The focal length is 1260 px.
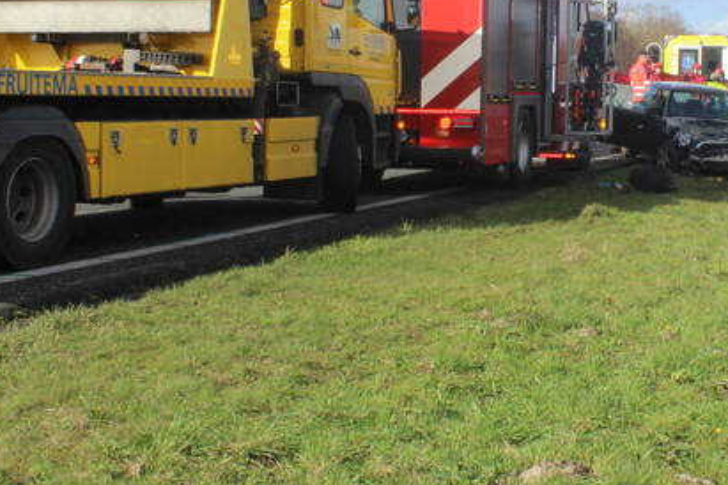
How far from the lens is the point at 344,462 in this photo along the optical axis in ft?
17.0

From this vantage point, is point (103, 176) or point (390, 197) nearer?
point (103, 176)

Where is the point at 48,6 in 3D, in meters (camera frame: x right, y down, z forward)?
(-2.79, -2.14, 11.78)

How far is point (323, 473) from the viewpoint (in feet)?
16.5

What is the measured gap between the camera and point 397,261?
33.2 feet

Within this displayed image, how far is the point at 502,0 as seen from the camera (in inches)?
627

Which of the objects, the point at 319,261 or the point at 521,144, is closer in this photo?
the point at 319,261

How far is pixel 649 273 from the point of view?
9878 millimetres

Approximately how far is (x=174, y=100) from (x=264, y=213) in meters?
3.19

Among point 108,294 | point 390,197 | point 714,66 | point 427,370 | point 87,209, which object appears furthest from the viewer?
point 714,66

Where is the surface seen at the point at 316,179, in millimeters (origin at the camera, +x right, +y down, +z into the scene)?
(-463, -637, 12851)

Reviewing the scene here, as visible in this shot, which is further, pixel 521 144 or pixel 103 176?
pixel 521 144

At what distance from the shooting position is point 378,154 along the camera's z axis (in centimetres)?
1420

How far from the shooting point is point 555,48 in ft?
58.9

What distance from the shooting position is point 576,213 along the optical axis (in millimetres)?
13737

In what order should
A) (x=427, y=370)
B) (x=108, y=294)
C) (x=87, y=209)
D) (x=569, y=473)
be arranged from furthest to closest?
1. (x=87, y=209)
2. (x=108, y=294)
3. (x=427, y=370)
4. (x=569, y=473)

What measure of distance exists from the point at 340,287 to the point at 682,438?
3677 mm

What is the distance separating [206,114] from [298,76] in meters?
1.56

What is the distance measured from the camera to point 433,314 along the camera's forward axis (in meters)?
8.05

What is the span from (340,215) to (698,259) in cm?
419

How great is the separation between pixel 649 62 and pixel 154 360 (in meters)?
28.8

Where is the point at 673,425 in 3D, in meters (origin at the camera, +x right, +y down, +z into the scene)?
(1.42, 0.85, 5.72)

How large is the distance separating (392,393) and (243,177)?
5.85 meters
